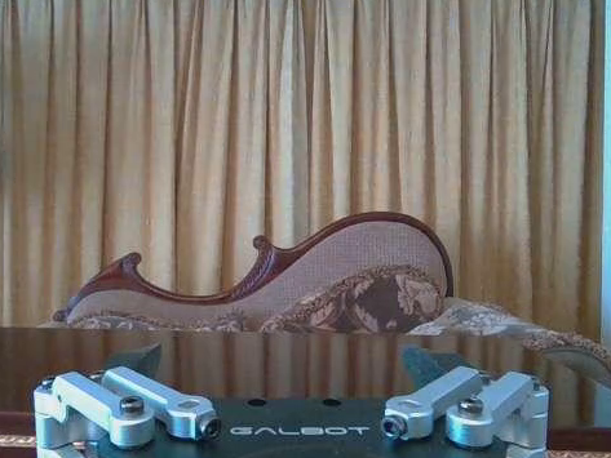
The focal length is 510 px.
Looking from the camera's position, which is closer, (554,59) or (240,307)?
(240,307)

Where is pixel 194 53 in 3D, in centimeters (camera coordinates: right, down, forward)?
(-59.9, -94.7, 269.5)

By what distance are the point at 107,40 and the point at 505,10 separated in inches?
84.59

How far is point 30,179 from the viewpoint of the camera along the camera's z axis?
263.2 centimetres

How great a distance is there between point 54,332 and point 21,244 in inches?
78.71

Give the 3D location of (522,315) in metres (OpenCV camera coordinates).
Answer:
(1.116, 0.450, 2.712)

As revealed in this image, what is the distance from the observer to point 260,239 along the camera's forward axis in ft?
7.18

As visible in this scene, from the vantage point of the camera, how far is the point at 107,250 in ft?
8.76

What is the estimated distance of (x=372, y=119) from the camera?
2781mm

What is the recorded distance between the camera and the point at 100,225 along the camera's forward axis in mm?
2654

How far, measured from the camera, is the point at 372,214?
217.7cm

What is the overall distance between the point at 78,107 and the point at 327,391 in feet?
8.24

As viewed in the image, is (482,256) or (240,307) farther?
(482,256)

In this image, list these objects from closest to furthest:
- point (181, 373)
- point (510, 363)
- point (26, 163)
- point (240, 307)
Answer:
point (181, 373) → point (510, 363) → point (240, 307) → point (26, 163)

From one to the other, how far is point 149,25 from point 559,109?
2255 millimetres

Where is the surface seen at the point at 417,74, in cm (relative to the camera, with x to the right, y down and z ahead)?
(59.5, -82.8, 278.1)

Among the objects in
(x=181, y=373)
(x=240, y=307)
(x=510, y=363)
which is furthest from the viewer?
(x=240, y=307)

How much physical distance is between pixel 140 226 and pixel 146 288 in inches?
25.09

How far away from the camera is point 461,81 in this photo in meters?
2.80

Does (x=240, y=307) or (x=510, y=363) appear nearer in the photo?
(x=510, y=363)

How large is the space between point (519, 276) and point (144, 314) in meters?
1.92

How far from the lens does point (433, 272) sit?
2.15 m

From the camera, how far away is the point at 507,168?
2.82 metres
